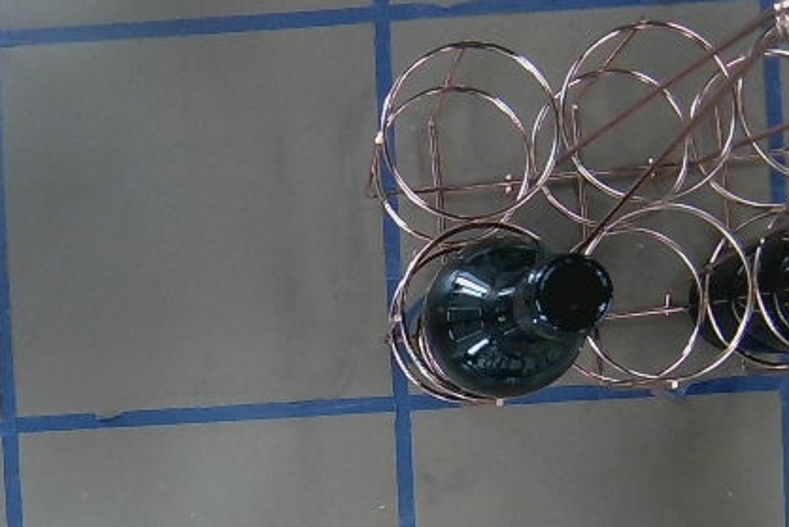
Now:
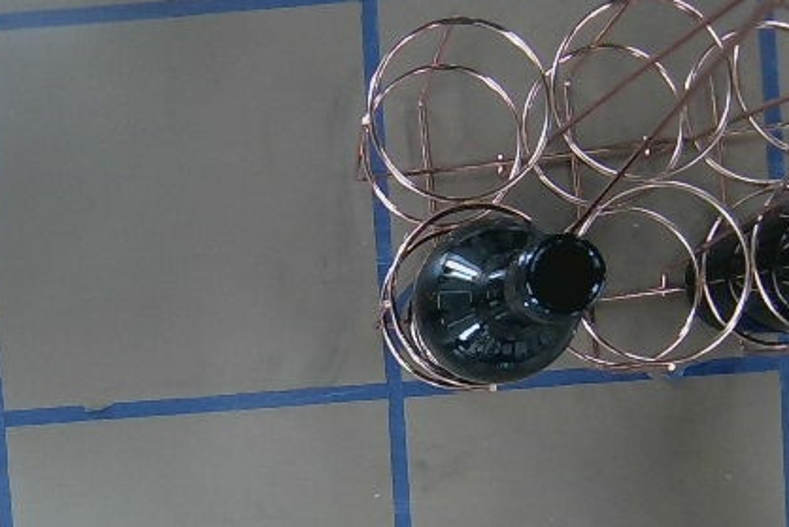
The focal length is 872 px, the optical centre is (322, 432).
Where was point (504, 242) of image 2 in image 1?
[514, 260]
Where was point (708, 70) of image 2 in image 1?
[714, 97]
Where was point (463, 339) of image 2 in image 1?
[471, 353]
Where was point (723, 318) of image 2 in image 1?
[726, 338]
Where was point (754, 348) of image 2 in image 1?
[755, 368]
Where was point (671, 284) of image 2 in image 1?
[674, 303]
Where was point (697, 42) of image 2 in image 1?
[703, 71]
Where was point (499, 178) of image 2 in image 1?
[507, 198]
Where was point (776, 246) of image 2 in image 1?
[778, 268]
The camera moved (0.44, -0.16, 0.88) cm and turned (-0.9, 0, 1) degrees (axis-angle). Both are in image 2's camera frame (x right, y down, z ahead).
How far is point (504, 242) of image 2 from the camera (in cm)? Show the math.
In image 1: (514, 260)
Lens distortion: small
Without the rotation = (514, 260) rotated by (0.9, 0, -1) degrees = (511, 242)
Shift in x = 511 - 504 = 7 px, too small to triangulate
Depth ≈ 35.5 cm
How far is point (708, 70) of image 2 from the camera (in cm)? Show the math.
In image 1: (714, 97)
Lens distortion: small
Without the rotation = (714, 97) rotated by (0.9, 0, -1) degrees = (710, 74)
Shift in y = 74 - 70 = 4 px, too small to triangulate
Depth ≈ 51.8 cm
